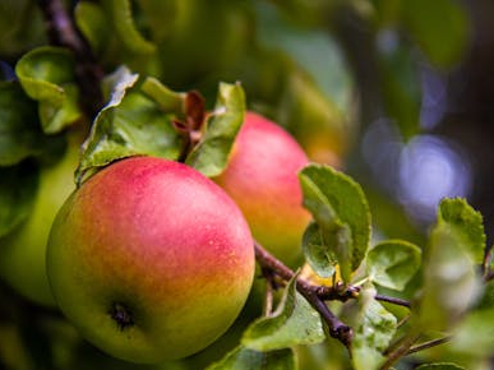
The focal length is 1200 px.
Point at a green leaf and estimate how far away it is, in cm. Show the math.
Pixel: (338, 214)
Endpoints: (318, 165), (358, 266)
Apparent size = sqrt((358 - 318)**2 + (266 - 165)**2) = 109 px
Real size ~ 3.8 cm
Depth = focal length * real size / apparent size = 1200 * 3.8 / 109 = 41.8 cm
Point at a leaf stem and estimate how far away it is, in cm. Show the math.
Pixel: (428, 345)
Endpoints: (406, 352), (451, 337)
Apparent size = sqrt((451 - 406)**2 + (352 - 337)**2) = 47 px
Real size ~ 1.6 cm
Depth = focal length * real size / apparent size = 1200 * 1.6 / 47 = 40.9 cm
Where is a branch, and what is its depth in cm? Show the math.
Pixel: (306, 294)
Endpoints: (254, 243), (351, 338)
Apparent size = sqrt((351 - 254)**2 + (338 - 243)**2) = 136 px
Real size ~ 4.9 cm
Depth = focal length * real size / apparent size = 1200 * 4.9 / 136 = 43.2 cm
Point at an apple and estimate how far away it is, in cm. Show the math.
Pixel: (149, 259)
Endpoints: (63, 208), (239, 310)
Apparent size = sqrt((239 - 63)**2 + (310 - 208)**2) = 203 px
Real size ~ 7.0 cm
Depth = focal length * real size / apparent size = 1200 * 7.0 / 203 = 41.4 cm
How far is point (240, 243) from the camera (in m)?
0.426
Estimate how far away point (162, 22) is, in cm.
53.0
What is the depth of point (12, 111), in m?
0.490
